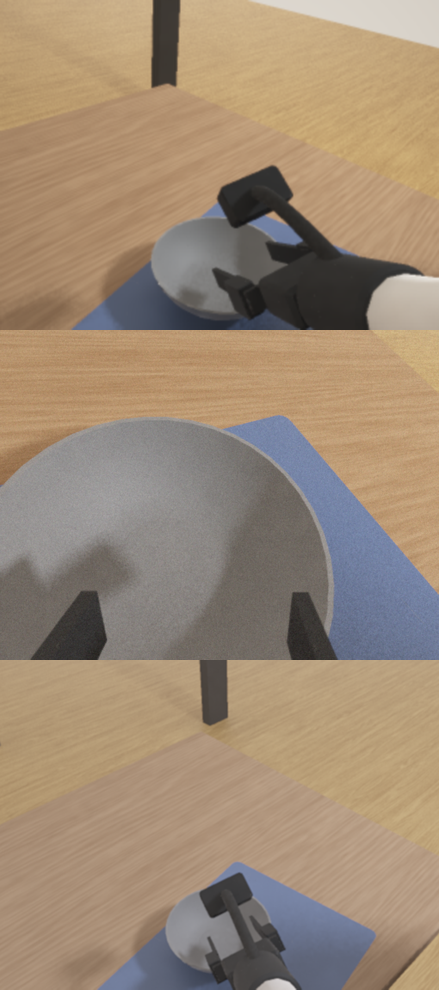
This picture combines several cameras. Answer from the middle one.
Which sits closer to the camera, pixel <5, 389> or the bowl at pixel <160, 543>, in this frame?
=> the bowl at pixel <160, 543>
In this photo, does pixel <404, 528> lie less than 48 centimetres from the point the shot was taken from? Answer yes or no.
=> yes
distance camera pixel <49, 460>
(in centimeters) No need to be exact.
=> 14 centimetres
Please tell me the depth of pixel <130, 334> as seen from the camera. (in centimeters) No need to be exact.
=> 29 centimetres
the depth at pixel <169, 357> in centimeters? No need to be exact.
=> 29 centimetres
What's the spatial distance between pixel <404, 528> and the bowl at pixel <160, 543> in centimeters? No need to be exact.
=> 21 centimetres
I'd like the distance from the camera to pixel <431, 400>. (in centimeters) No need to be exact.
=> 37 centimetres
